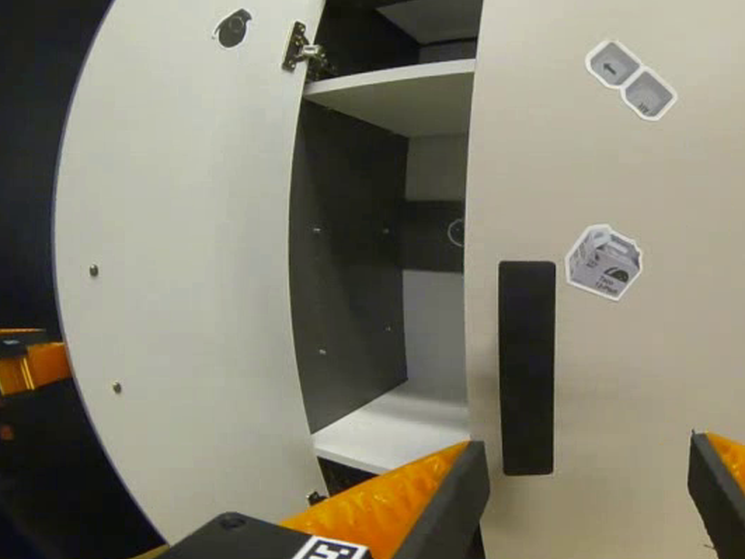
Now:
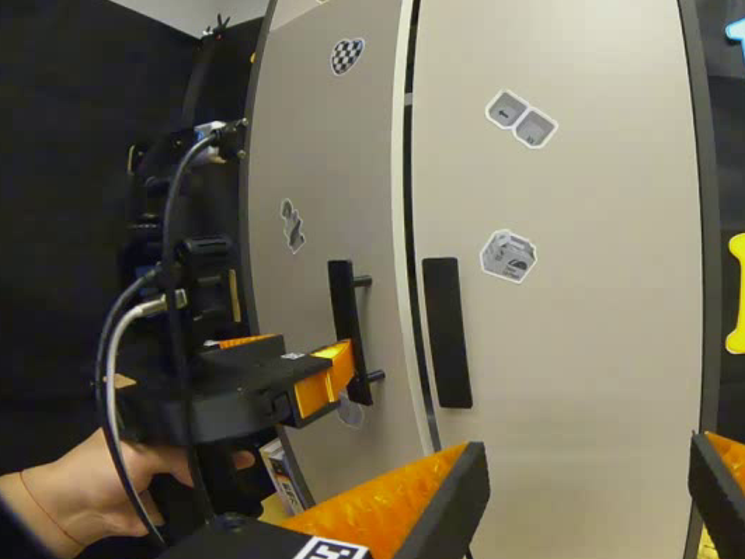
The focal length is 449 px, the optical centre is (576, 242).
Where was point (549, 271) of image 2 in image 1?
[651, 283]
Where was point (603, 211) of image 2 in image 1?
[713, 209]
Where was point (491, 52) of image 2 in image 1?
[588, 15]
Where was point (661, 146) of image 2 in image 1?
out of view
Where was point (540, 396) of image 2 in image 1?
[613, 423]
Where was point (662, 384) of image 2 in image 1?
out of view
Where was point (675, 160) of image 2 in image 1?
out of view
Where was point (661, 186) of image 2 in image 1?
out of view
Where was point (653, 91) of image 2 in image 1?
out of view
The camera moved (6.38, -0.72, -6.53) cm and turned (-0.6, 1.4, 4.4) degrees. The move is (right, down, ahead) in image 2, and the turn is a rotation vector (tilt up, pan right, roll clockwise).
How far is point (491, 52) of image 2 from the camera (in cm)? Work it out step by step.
Match in image 1: (588, 15)
Lens distortion: too large to triangulate
Depth ≈ 37.5 cm
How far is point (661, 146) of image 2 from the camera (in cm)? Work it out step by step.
Match in image 1: out of view, so can't triangulate
Depth ≈ 37.1 cm
